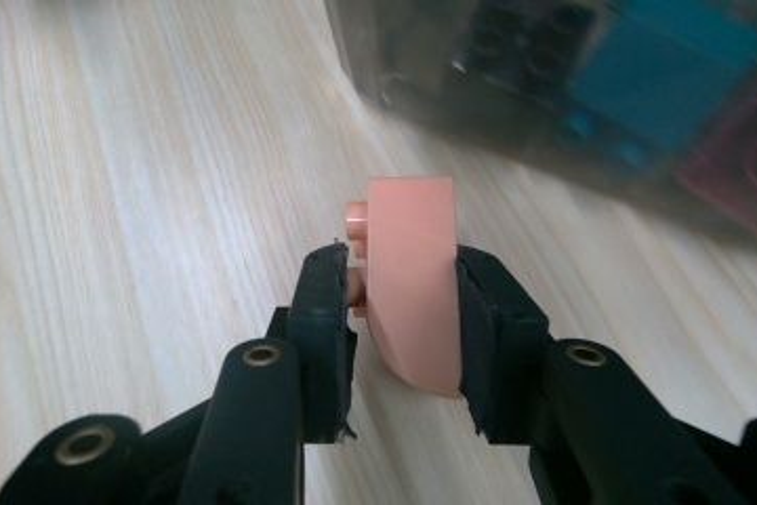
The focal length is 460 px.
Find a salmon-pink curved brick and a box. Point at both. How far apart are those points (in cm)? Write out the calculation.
Salmon-pink curved brick: pixel (415, 224), depth ≈ 9.6 cm
Box: pixel (589, 108), depth ≈ 12.2 cm
Offset in the image plane ≈ 6.0 cm
Depth offset = 12.2 − 9.6 = 2.6 cm
Total distance = √(offset in the image plane² + depth offset²) = √(6.0² + 2.6²) = 6.5 cm
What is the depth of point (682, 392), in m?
0.122
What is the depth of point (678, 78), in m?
0.112
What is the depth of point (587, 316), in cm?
12.9
